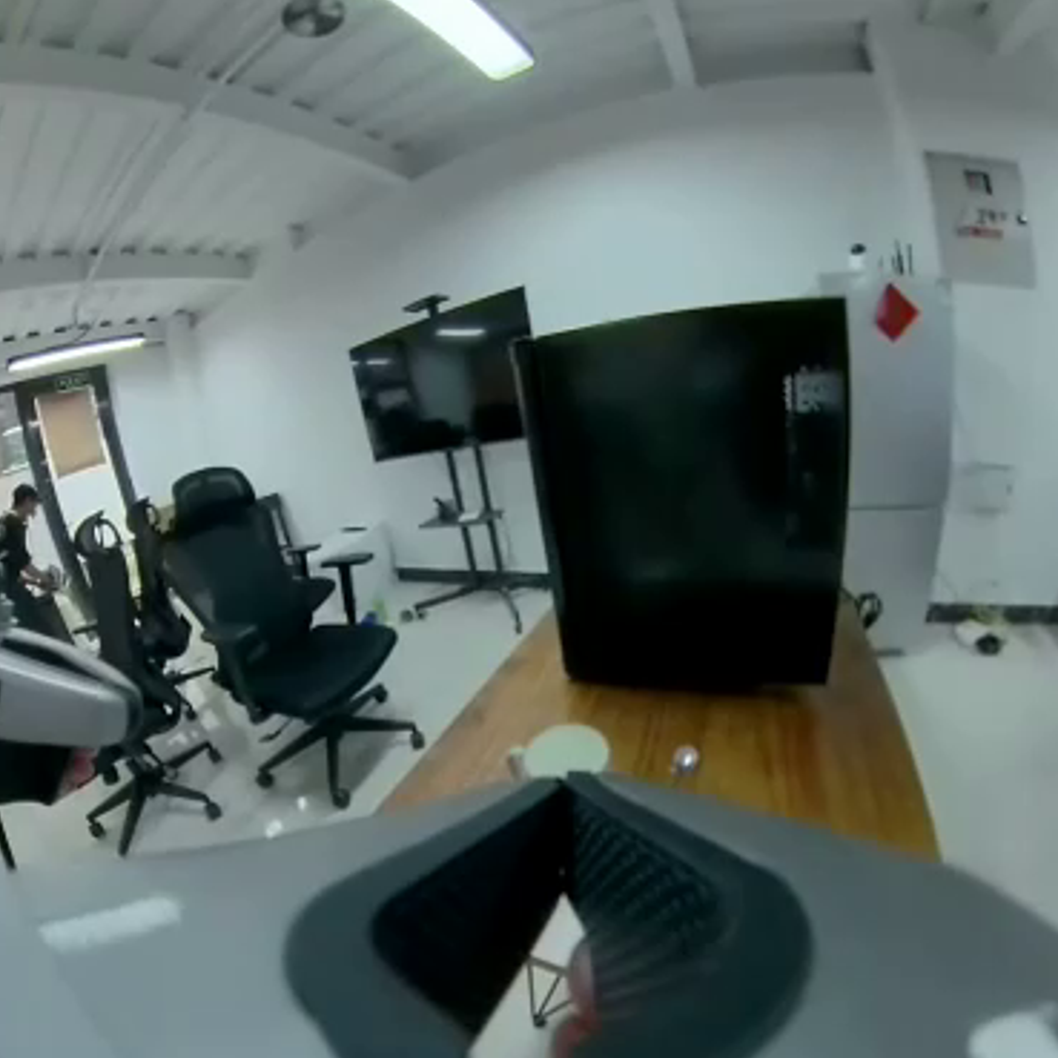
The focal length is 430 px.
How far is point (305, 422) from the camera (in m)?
2.898
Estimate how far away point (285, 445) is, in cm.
307.4
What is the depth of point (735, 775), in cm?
43.6
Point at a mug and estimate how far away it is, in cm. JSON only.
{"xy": [563, 749], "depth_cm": 39.9}
